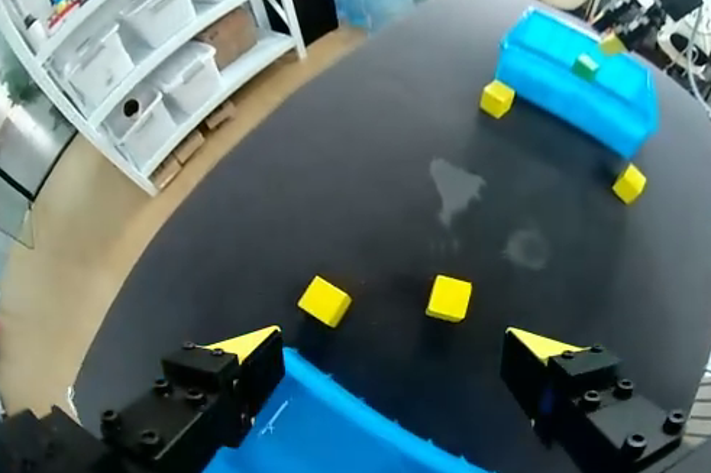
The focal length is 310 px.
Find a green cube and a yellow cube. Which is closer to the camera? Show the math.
Green cube: pixel (585, 67), depth ≈ 31.3 cm
Yellow cube: pixel (451, 295), depth ≈ 23.5 cm
Depths: 23.5 < 31.3
Answer: yellow cube
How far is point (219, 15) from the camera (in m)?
0.93
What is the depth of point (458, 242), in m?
0.28
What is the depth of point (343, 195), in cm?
30.6
